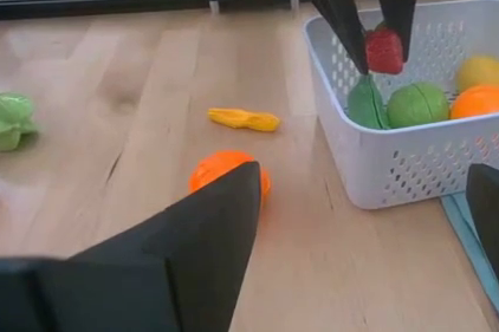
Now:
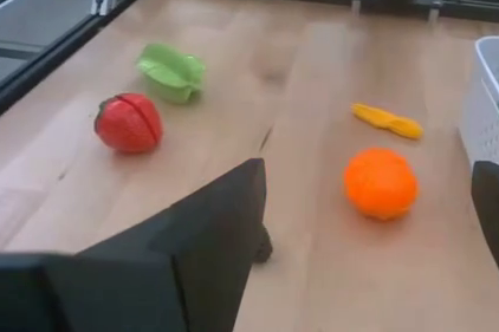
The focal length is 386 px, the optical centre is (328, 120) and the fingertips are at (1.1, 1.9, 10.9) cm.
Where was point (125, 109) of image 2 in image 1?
out of view
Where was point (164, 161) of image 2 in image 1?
out of view
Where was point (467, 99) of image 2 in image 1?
[313, 82]
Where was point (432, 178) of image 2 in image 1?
[291, 168]
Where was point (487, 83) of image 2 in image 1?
[315, 63]
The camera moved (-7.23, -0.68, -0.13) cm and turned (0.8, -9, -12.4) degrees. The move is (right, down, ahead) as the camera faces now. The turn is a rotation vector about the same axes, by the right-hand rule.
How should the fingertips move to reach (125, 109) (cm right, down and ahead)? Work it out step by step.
In image 1: out of view, so can't triangulate
Depth by eye: about 28.6 cm
Right of the camera: about -15.2 cm
Down from the camera: about -0.9 cm
Offset = (right, down, depth) - fingertips = (-15.2, -0.9, 28.6) - (1.1, 1.9, 10.9) = (-16.3, -2.8, 17.7) cm
Between the fingers? no
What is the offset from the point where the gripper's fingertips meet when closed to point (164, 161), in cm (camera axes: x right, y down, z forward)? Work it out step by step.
In image 1: out of view, so can't triangulate
Depth by eye: about 30.2 cm
Right of the camera = (x - centre x) * depth / focal length = (164 - 328) * 30.2 / 386 = -12.8 cm
Down from the camera = (y - centre y) * depth / focal length = (161 - 120) * 30.2 / 386 = 3.2 cm
Offset = (right, down, depth) - fingertips = (-12.8, 3.2, 30.2) - (1.1, 1.9, 10.9) = (-13.9, 1.3, 19.3) cm
Between the fingers? no
